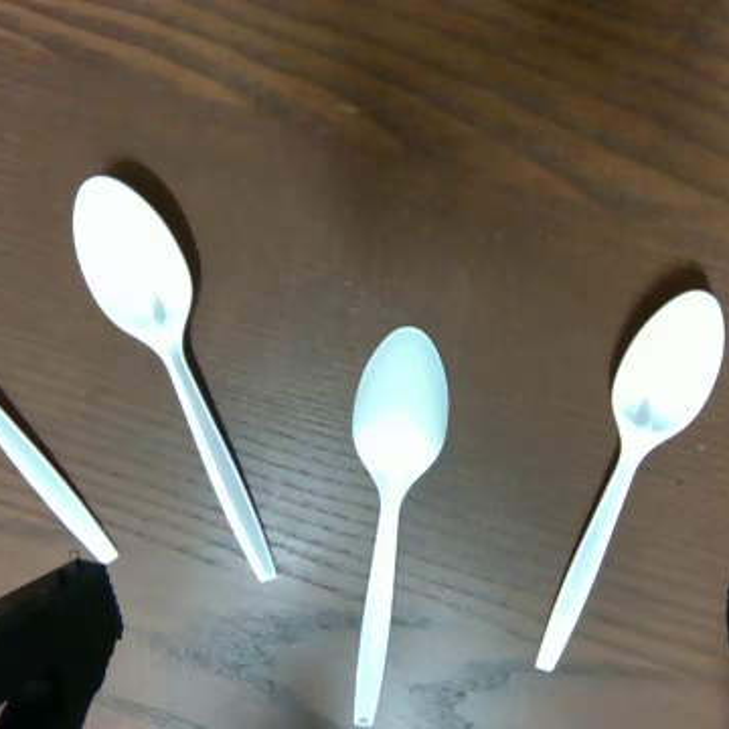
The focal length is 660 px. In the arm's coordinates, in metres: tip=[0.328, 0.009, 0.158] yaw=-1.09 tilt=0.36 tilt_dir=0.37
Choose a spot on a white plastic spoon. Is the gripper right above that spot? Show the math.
White plastic spoon: pixel (401, 397)
Where the gripper would land: (394, 410)
Offset right in the picture ≈ 0.003 m
Offset up in the picture ≈ 0.005 m
Picture right, in the arm's axes = (cos(yaw), sin(yaw)) = (cos(-1.09), sin(-1.09)) = (0.462, -0.887)
Picture up, in the arm's axes = (-sin(yaw), cos(yaw)) = (0.887, 0.462)
Move = offset right × picture right + offset up × picture up = 0.003 × (0.462, -0.887) + 0.005 × (0.887, 0.462) = (0.006, 0.000) m
Goal = tip + move = (0.328, 0.009) + (0.006, 0.000) = (0.334, 0.009) m
Distance to move = √(0.006² + 0.000²) = 0.006 m
Lined up (within 0.02 m)? 0.006 < 0.02, so yes
